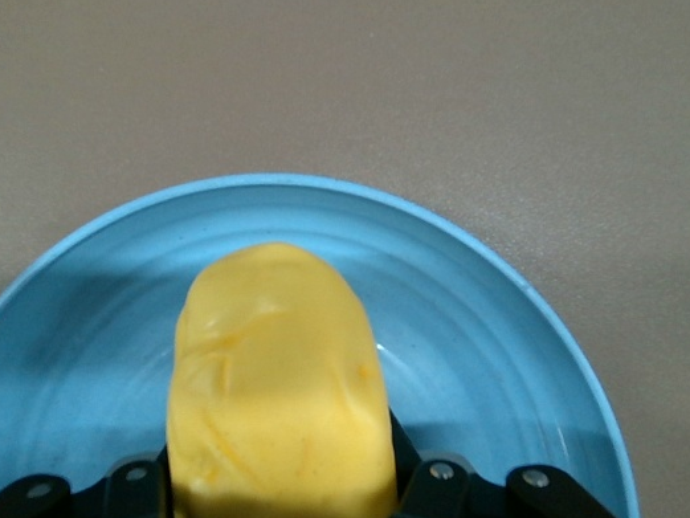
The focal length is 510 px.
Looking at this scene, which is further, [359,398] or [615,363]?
[615,363]

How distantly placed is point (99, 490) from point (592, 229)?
15.6 cm

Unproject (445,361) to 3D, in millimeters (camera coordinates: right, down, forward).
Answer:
(30, 31, 157)

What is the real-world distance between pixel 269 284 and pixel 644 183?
12.6 cm

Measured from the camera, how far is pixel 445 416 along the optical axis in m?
0.158

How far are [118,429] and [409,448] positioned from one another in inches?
3.59

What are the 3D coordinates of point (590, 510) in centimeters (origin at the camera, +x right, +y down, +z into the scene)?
(4.8, 4.9, 10.2)

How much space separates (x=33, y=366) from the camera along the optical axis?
0.153m

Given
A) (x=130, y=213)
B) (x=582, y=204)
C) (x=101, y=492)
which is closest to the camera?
(x=101, y=492)

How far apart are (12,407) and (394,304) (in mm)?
120

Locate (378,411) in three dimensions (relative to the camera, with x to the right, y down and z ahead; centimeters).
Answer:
(0.8, 3.5, 11.9)

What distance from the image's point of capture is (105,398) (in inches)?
6.20

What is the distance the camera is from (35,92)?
0.551 feet

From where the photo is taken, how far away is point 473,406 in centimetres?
15.6

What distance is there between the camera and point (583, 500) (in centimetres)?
10.6

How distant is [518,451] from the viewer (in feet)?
0.505

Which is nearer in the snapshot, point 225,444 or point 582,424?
point 225,444

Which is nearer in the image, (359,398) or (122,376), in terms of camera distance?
(359,398)

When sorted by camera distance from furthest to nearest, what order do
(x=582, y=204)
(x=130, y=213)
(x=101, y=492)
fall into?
(x=582, y=204) → (x=130, y=213) → (x=101, y=492)

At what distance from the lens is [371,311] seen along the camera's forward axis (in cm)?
16.0

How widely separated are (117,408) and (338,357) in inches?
3.22

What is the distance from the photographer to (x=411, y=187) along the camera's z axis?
0.167 metres

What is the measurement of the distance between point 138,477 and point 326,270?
66mm
